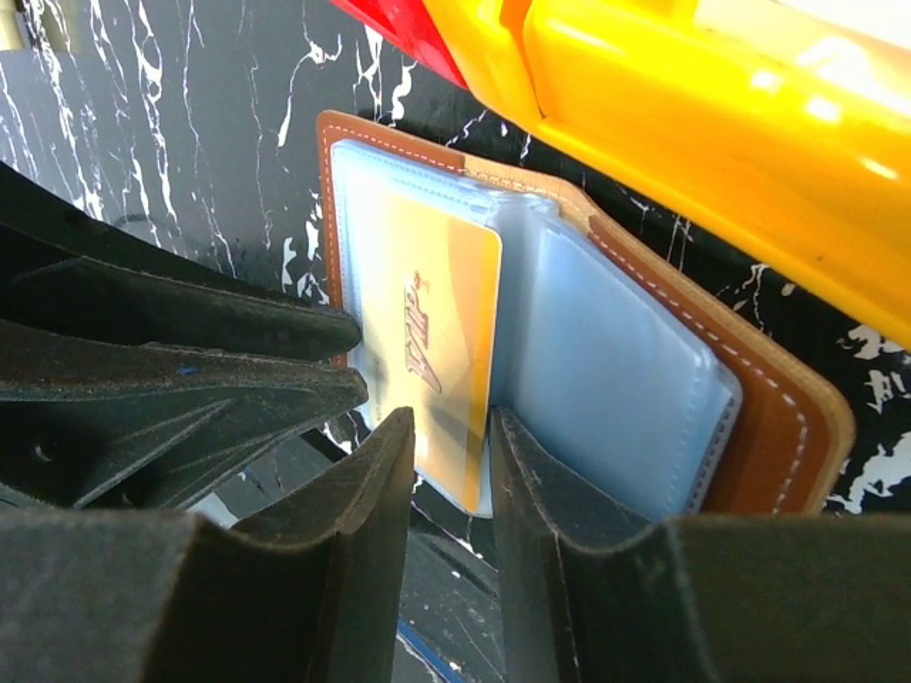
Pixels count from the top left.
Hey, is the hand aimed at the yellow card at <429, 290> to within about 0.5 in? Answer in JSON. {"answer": false}
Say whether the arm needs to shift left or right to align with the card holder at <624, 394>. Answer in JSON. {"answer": "right"}
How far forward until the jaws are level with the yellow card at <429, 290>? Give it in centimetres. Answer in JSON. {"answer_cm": 2.3}
